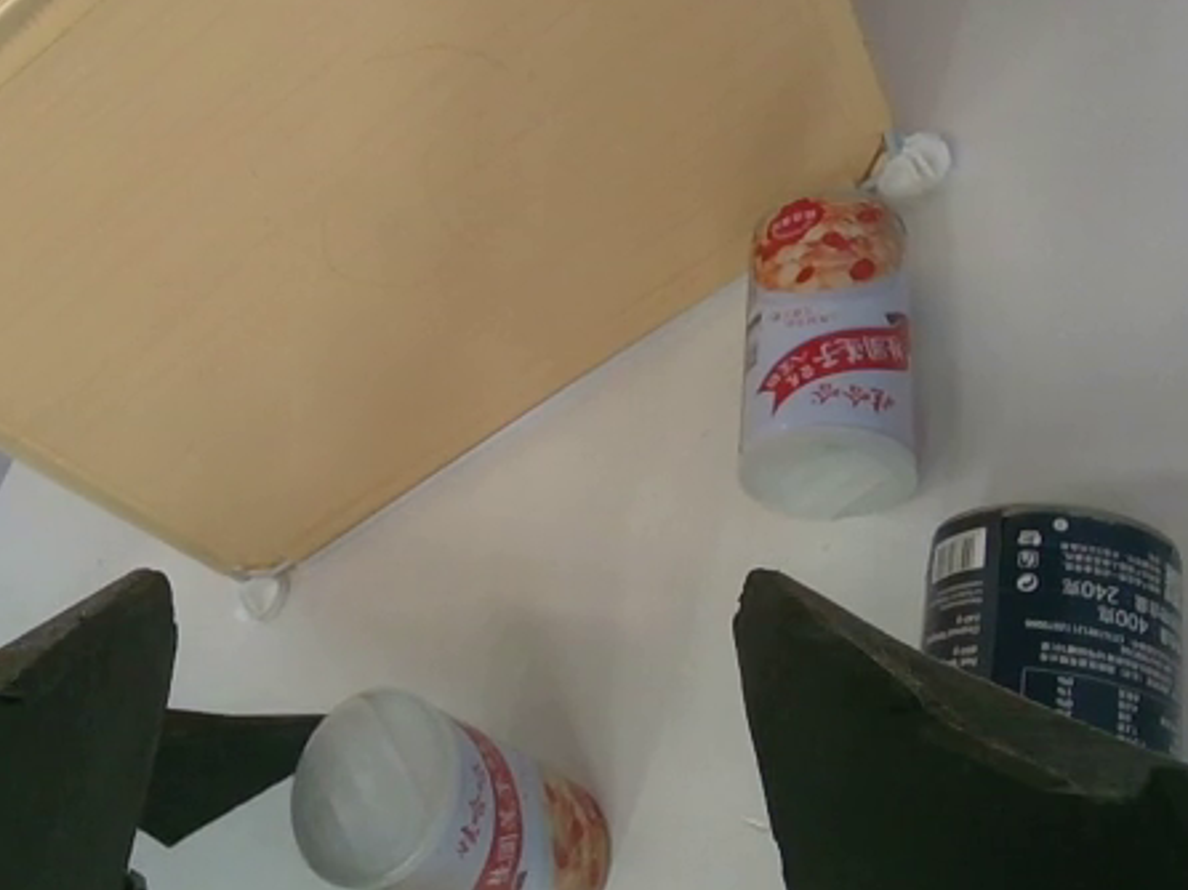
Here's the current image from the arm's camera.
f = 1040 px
Carrying the tall can at (827, 382) to the dark can at (1053, 600) means a horizontal move to the right in the frame.
The answer for where the tall can at (827, 382) is vertically in the image relative to the dark can at (1053, 600) is up.
